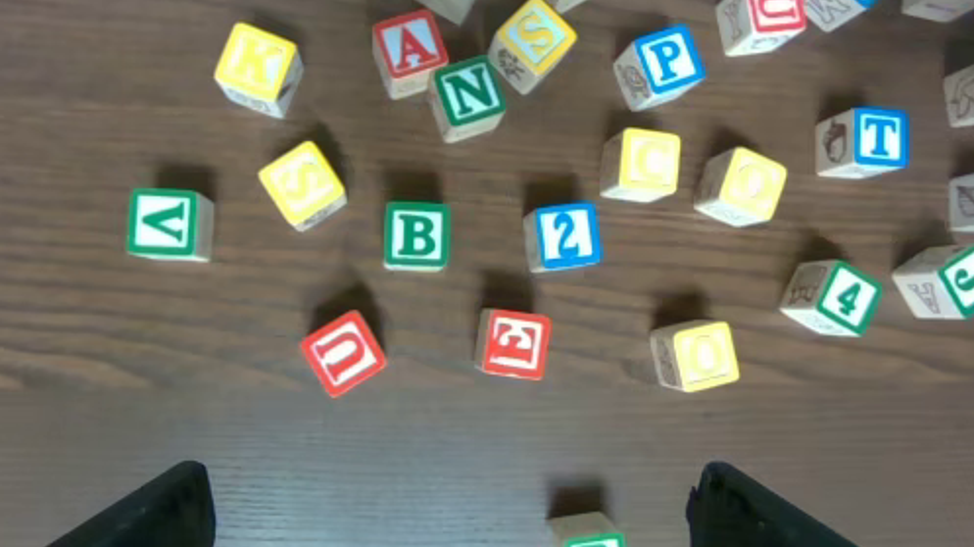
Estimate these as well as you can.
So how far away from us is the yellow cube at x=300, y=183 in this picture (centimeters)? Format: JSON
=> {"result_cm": 29.6}
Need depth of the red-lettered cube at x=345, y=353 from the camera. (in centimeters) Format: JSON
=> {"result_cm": 29.4}
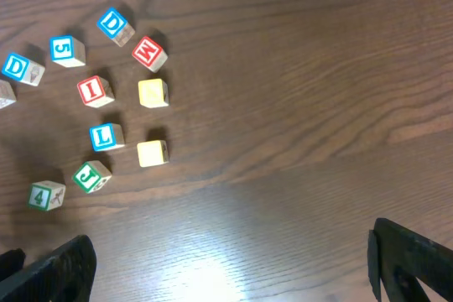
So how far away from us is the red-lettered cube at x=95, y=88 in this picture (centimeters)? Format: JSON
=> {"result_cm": 34.9}
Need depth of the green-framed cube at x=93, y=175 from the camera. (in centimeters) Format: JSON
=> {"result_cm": 35.1}
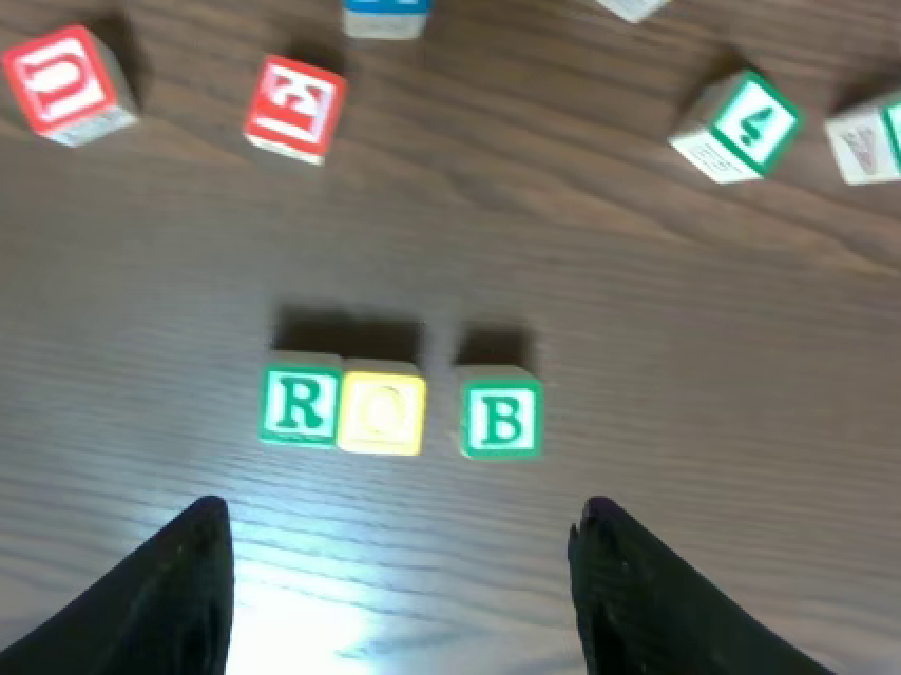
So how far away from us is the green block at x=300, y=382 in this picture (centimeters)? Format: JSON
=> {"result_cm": 25.2}
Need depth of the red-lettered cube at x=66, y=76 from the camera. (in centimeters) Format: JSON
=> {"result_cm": 23.5}
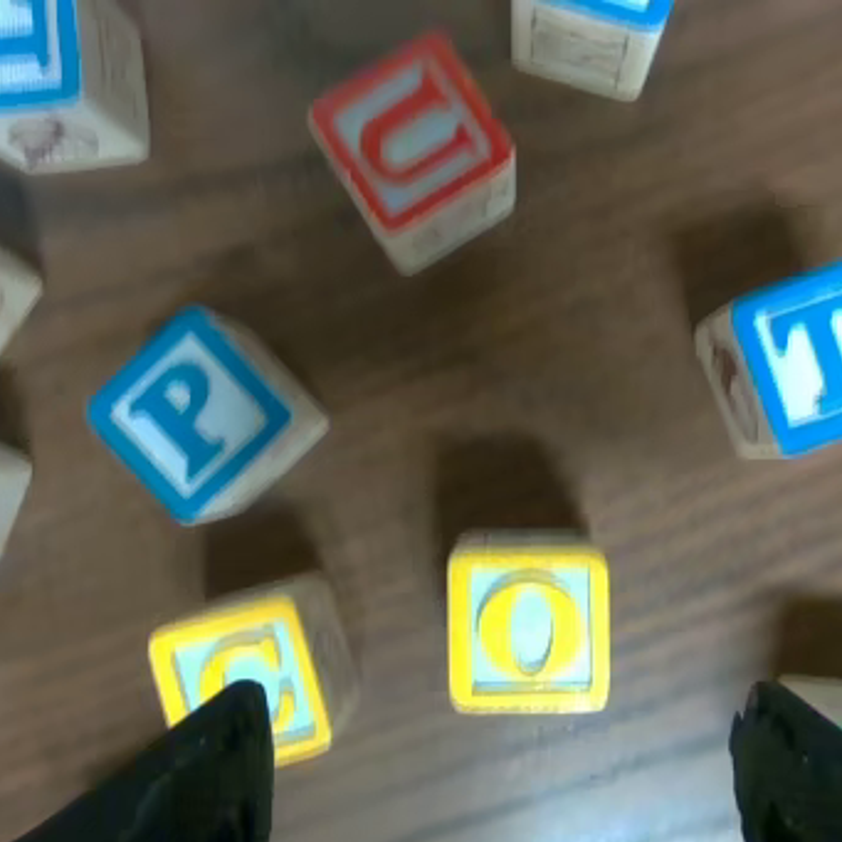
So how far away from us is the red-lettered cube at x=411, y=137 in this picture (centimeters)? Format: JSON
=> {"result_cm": 15.1}
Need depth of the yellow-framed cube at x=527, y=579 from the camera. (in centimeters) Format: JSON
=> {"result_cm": 15.0}
